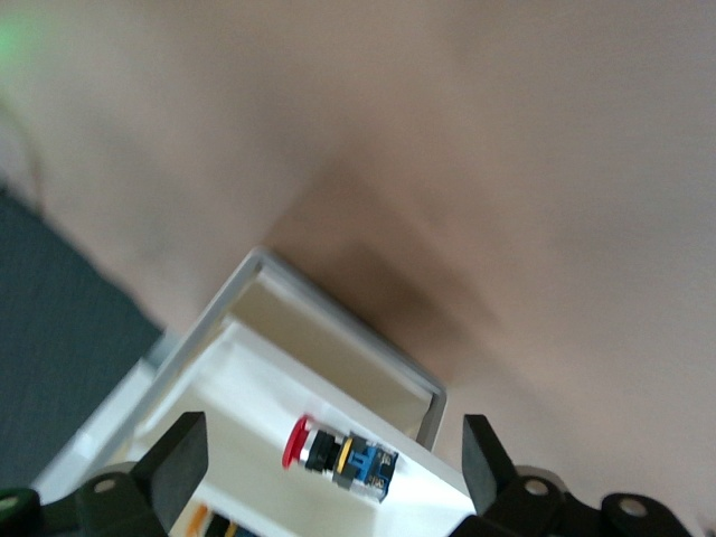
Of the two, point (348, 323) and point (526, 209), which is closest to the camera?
Point (526, 209).
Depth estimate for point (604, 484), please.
Roughly 52.3 centimetres.
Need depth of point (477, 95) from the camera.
Roughly 24.9 centimetres.
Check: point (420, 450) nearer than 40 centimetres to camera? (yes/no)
Yes.
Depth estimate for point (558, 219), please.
Roughly 28.4 centimetres.
